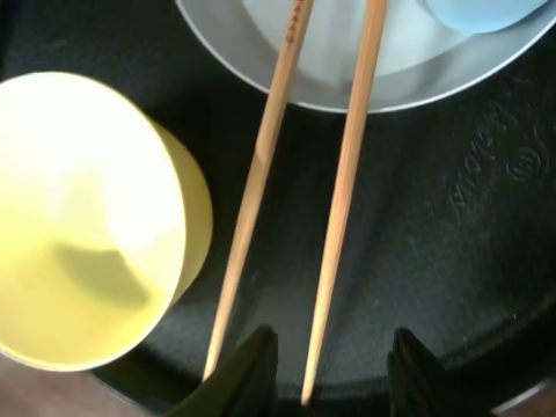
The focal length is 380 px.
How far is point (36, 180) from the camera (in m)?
0.182
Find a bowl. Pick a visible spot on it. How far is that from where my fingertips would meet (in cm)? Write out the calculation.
Where the fingertips would meet: at (329, 345), depth ≈ 9.5 cm
Bowl: at (87, 214), depth ≈ 19.7 cm
Ahead = object depth − fingertip depth = 19.7 − 9.5 = 10.2 cm
Right of the fingertips ≈ -12.8 cm
Down from the fingertips ≈ -3.1 cm
Straight-line distance = √(ahead² + right² + down²) = √(10.2² + (-12.8)² + (-3.1)²) = 16.7 cm
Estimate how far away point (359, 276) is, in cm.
18.0
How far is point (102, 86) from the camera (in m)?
0.143
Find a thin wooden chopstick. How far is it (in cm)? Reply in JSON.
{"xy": [322, 316], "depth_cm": 18.3}
